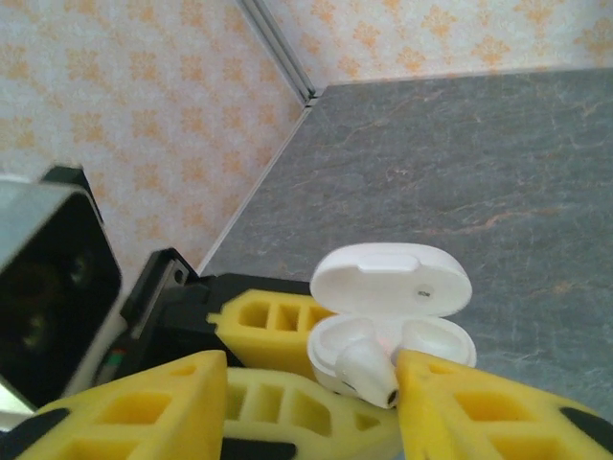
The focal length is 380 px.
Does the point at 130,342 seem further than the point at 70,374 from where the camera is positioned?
Yes

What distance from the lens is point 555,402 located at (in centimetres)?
6.5

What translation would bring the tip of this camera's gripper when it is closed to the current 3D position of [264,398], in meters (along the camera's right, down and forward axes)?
(-0.014, 0.014, 0.014)

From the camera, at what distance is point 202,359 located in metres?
0.083

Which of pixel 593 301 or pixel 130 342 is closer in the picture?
pixel 130 342

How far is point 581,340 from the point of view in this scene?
1.173ft

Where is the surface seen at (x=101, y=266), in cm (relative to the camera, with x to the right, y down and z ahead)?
(-5.7, 1.1, 10.1)

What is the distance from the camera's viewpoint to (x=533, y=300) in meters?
0.398

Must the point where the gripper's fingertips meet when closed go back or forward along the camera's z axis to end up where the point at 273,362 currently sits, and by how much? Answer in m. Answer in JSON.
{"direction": "forward", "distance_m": 0.031}

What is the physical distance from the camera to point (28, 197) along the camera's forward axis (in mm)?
83

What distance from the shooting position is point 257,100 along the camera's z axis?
2.719 feet

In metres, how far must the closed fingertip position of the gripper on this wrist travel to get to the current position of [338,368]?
0.009

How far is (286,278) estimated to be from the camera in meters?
0.590

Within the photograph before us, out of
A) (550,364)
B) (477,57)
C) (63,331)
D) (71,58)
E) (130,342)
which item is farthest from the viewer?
(477,57)

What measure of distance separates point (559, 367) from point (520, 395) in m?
0.364

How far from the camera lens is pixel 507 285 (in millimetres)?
420

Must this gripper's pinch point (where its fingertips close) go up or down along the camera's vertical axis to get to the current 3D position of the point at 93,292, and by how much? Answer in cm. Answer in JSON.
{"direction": "up", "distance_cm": 1.8}

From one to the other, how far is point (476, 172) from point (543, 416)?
1.688 ft

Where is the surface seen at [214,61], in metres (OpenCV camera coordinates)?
(-0.190, -0.326, 0.736)

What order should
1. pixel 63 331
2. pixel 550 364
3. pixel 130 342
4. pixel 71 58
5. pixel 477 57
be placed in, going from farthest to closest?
1. pixel 477 57
2. pixel 71 58
3. pixel 550 364
4. pixel 130 342
5. pixel 63 331

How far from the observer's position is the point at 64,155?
0.583 meters

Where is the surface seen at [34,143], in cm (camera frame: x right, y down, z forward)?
(-41.1, -12.5, 55.2)

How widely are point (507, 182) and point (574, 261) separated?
134 mm

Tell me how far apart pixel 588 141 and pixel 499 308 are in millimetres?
250

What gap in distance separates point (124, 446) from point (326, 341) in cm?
5.8

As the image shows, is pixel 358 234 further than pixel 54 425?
Yes

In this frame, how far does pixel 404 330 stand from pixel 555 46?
61.9 centimetres
